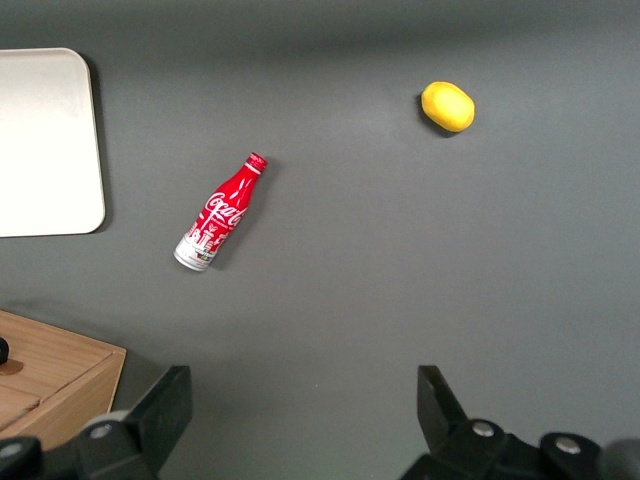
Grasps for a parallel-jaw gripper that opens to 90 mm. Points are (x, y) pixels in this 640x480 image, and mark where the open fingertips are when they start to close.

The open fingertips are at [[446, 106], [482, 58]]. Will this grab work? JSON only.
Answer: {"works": false, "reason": "finger_hits_object"}

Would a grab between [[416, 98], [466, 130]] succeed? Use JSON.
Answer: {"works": true}

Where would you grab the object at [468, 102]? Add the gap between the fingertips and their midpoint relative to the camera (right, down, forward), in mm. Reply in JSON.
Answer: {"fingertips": [[429, 134], [464, 85]], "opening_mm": 87, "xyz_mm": [183, -195, 572]}

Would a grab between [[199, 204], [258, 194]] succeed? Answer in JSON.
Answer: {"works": true}

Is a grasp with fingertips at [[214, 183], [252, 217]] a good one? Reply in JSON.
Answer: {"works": true}

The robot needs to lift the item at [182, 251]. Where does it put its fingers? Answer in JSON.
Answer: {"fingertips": [[205, 196], [245, 224]]}

